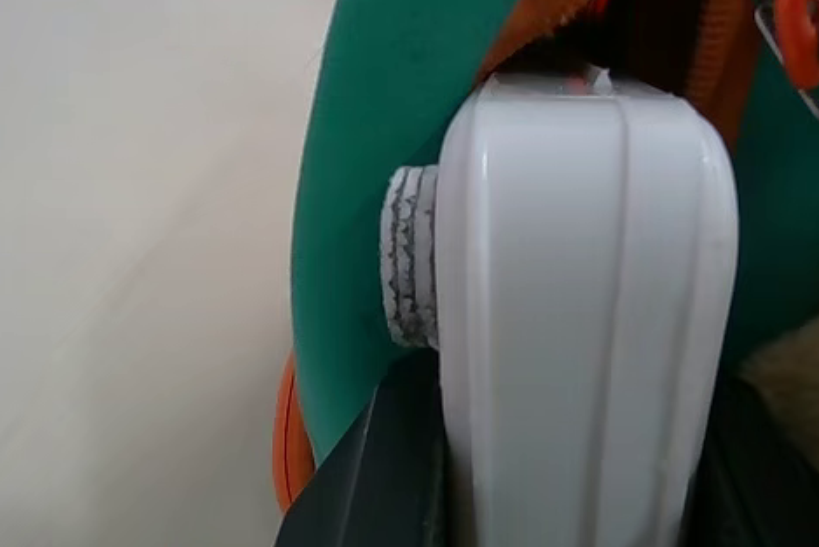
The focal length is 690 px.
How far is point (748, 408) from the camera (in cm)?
7.4
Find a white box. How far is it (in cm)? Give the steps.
Position in the image: (578, 215)
Opposite edges: (444, 405), (709, 405)
Apparent span = 709 - 444 = 265 px
Actual span ≈ 2.6 cm
Distance = focal length * actual span / apparent span = 690 * 2.6 / 265 = 6.8 cm
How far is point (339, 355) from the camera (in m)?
0.090
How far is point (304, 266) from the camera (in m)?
0.087
